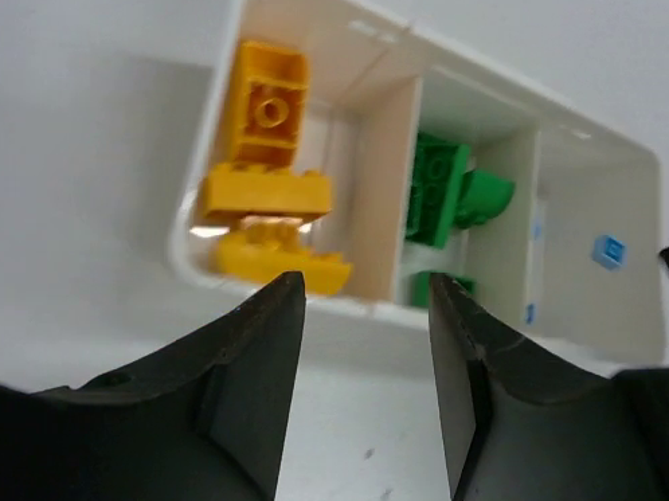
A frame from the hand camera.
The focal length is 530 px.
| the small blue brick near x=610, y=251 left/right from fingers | right: 15.2 cm |
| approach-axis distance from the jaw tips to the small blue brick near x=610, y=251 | 12.6 cm |
